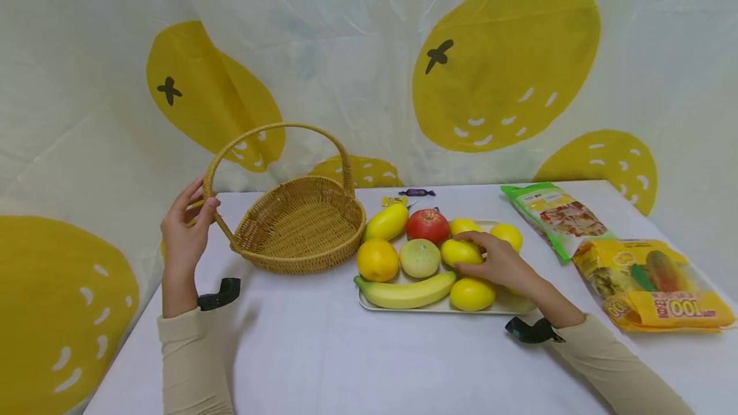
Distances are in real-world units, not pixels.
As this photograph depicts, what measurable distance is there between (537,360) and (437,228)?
0.258 metres

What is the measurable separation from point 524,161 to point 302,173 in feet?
1.768

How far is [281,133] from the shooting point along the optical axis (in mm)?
584

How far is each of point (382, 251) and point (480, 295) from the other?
0.173 metres

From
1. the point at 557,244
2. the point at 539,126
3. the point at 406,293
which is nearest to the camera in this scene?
the point at 406,293

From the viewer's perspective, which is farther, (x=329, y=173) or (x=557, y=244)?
(x=329, y=173)

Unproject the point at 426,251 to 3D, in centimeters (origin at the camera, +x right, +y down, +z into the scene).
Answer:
(10.7, 8.4, 45.4)

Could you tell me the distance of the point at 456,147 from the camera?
0.617m

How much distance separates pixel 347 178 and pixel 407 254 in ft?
0.662

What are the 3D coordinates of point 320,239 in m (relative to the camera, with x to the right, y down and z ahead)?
(-0.092, 0.079, 0.586)

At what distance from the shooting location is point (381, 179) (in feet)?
2.244

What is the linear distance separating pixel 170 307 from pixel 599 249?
0.646 m

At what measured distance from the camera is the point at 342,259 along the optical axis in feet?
1.735

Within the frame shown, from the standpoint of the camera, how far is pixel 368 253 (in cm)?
48.1

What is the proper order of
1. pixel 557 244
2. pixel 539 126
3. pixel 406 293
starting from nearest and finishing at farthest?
pixel 406 293
pixel 557 244
pixel 539 126

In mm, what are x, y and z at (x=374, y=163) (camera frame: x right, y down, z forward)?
(27, -113, 646)

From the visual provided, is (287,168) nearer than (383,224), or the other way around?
(383,224)

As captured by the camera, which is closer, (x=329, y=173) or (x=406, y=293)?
(x=406, y=293)

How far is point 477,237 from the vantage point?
0.443 m

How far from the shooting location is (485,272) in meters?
0.410

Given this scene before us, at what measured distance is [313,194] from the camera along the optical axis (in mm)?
656

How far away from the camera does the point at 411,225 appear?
52.7cm

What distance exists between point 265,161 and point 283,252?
0.248 meters
